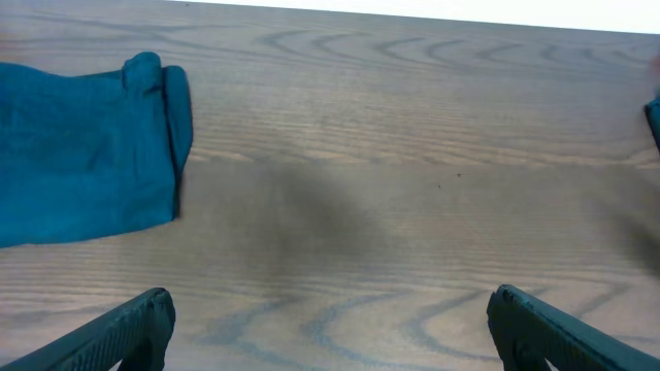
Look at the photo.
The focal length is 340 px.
**Out of point 224,46 and point 117,296, which is closer in?**
Point 117,296

**Point 15,44 closer than point 288,225? True or false?**
False

**what is distance of point 44,132 to the camera
[millimetres]**
414 mm

**Let me check the distance from point 15,44 to point 44,132. [millimetres]**
230 mm

**Work out how far point 587,266 is from the camera's viewpoint. [millimetres]**
431 mm

**Not the pixel distance, the real one: how far is point 171,150 from point 288,225? [millimetres]**
184 mm

**Point 117,296 is how far from point 224,46? [millimetres]**
413 mm

